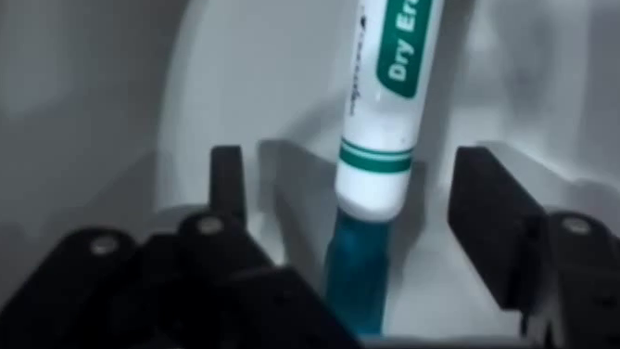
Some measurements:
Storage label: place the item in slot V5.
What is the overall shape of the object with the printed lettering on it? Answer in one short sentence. It is a long, slim cylinder.
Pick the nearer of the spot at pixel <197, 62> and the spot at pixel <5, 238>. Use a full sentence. Looking at the spot at pixel <197, 62> and the spot at pixel <5, 238>, the camera sits closer to the spot at pixel <5, 238>.
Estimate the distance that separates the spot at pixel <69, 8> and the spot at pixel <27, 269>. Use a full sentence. In the real scene, the spot at pixel <69, 8> and the spot at pixel <27, 269> are separated by 5.6 centimeters, point to point.
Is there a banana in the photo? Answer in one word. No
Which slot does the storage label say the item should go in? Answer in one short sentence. The item should go in slot V5.
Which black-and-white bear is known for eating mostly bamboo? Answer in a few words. The giant panda
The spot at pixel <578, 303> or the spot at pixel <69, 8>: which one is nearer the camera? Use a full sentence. When the spot at pixel <578, 303> and the spot at pixel <69, 8> are compared by distance to the camera, the closer is the spot at pixel <578, 303>.
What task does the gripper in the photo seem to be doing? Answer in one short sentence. It seems to be picking up or putting down a dry erase marker.
